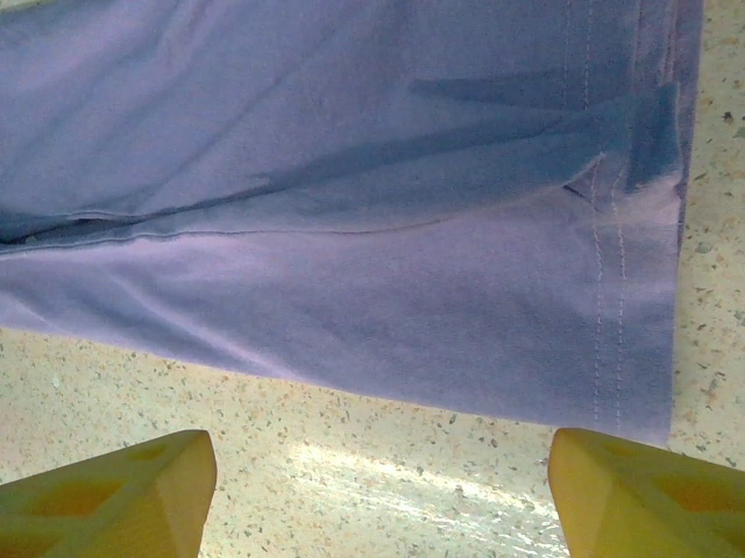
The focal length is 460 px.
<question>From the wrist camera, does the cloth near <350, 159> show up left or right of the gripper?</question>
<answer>left</answer>
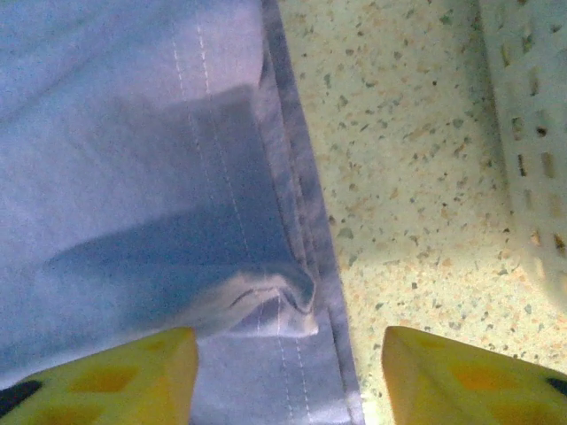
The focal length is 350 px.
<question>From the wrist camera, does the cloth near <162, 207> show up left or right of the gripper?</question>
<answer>left</answer>
